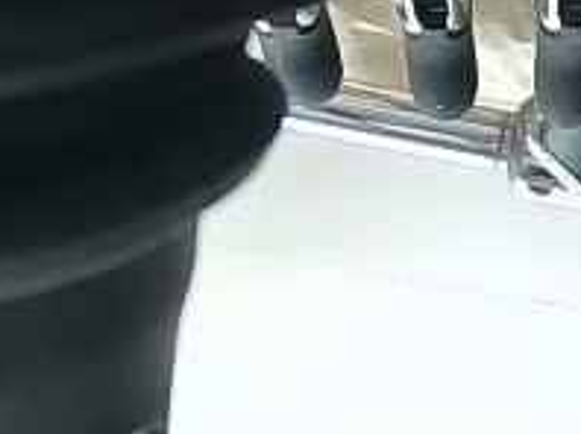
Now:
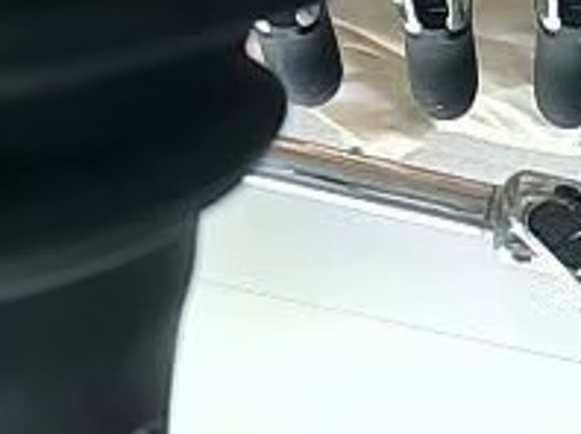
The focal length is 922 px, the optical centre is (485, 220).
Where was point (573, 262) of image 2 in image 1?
out of view
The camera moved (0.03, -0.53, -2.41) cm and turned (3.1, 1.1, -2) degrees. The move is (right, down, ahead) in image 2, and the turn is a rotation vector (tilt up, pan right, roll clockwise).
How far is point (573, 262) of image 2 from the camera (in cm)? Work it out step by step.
Same point in image 1: out of view, so can't triangulate
Depth by eye ≈ 35.6 cm
